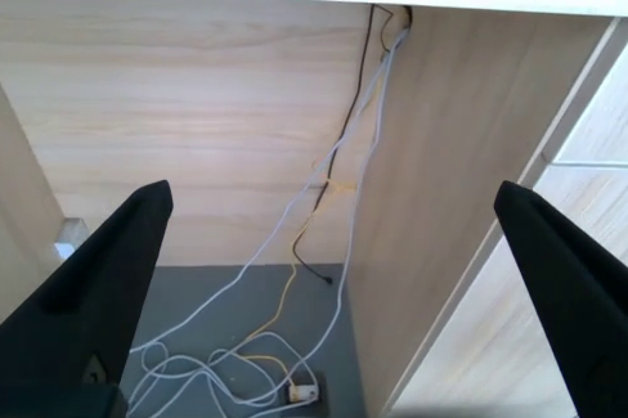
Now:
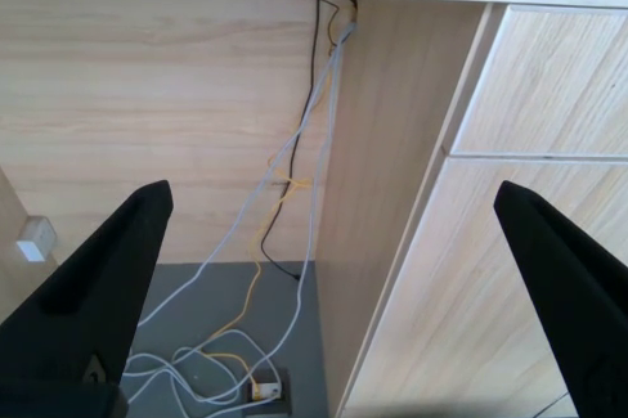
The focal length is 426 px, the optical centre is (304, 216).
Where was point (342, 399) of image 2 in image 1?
[388, 401]
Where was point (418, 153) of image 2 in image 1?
[508, 161]
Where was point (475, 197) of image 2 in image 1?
[566, 204]
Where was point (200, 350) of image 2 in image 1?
[235, 352]
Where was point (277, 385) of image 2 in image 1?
[314, 387]
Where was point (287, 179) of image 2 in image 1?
[328, 182]
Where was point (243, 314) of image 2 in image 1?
[277, 317]
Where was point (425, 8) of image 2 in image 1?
[520, 18]
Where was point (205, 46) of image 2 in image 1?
[256, 51]
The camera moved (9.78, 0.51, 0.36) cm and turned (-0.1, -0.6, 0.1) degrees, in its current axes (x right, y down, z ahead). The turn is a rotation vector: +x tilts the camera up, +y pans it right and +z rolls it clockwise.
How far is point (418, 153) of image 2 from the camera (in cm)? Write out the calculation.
Same point in image 1: (508, 161)
Lens distortion: small
Corrected for the turn = (508, 161) rotated by (0.1, 0.6, -0.1) degrees = (513, 160)
Disparity in x = 513 − 418 = 95 px
Pixels from centre = 513 − 304 = 209 px
Depth = (focal length × move right − pixels from centre × move ahead) ÷ disparity = (426 × 9.78 − 209 × 0.36) ÷ 95 = (4166.28 − 75.24) ÷ 95 = 4091.04 ÷ 95 = 43.1 cm
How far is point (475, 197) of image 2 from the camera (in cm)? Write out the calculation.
Same point in image 1: (566, 204)
Lens distortion: small
Corrected for the turn = (566, 204) rotated by (0.1, 0.6, -0.1) degrees = (572, 203)
Disparity in x = 572 − 475 = 97 px
Pixels from centre = 572 − 304 = 268 px
Depth = (focal length × move right − pixels from centre × move ahead) ÷ disparity = (426 × 9.78 − 268 × 0.36) ÷ 97 = (4166.28 − 96.48) ÷ 97 = 4069.8 ÷ 97 = 42.0 cm
